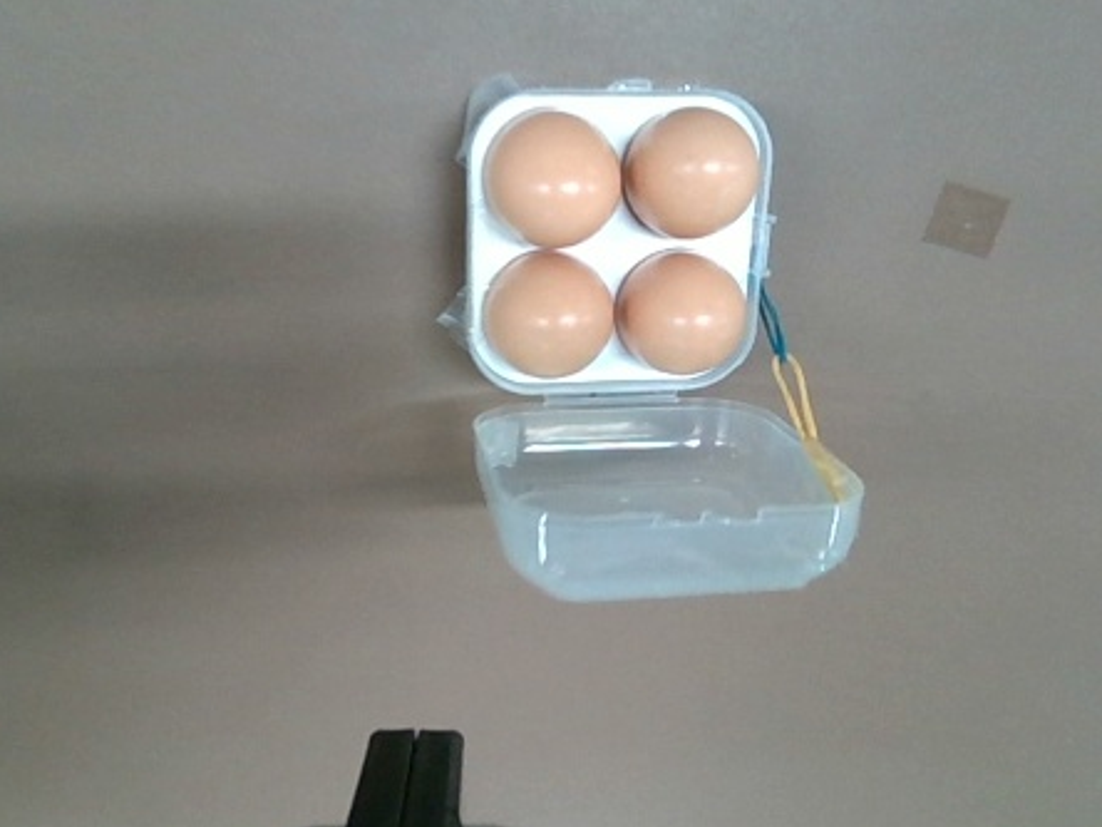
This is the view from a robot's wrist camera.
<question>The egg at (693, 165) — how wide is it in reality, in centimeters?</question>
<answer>4.3 cm</answer>
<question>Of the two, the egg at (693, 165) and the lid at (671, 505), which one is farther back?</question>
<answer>The egg</answer>
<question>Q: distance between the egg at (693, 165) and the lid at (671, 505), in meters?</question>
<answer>0.110 m</answer>
